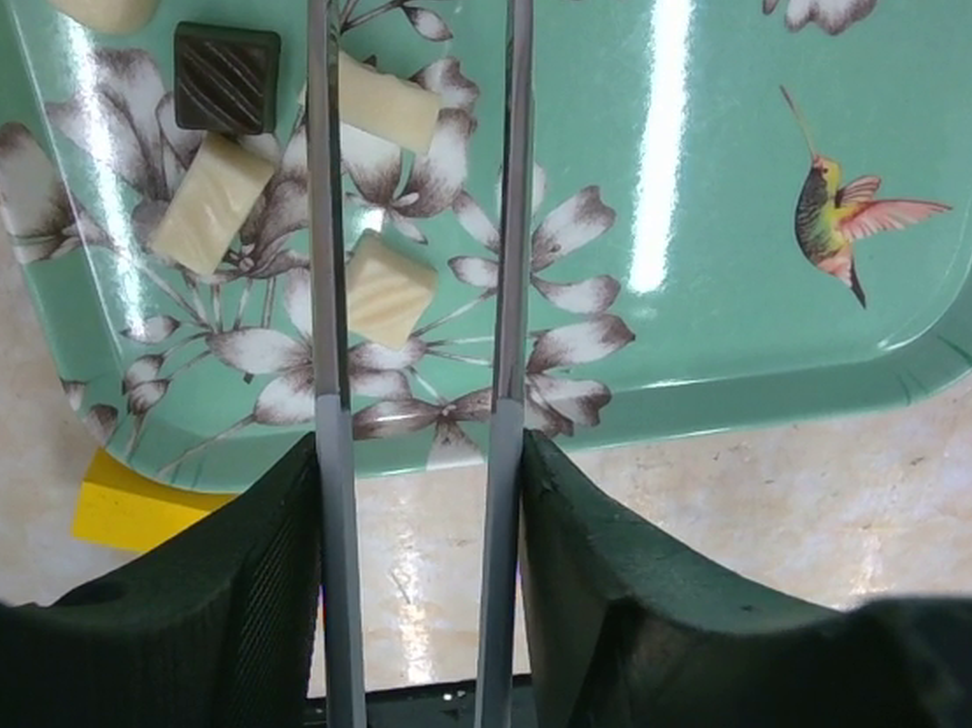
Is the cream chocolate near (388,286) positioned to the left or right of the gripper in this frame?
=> left
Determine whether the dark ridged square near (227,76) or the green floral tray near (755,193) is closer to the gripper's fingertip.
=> the dark ridged square
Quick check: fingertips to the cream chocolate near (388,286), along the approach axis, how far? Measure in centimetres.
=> ~8 centimeters
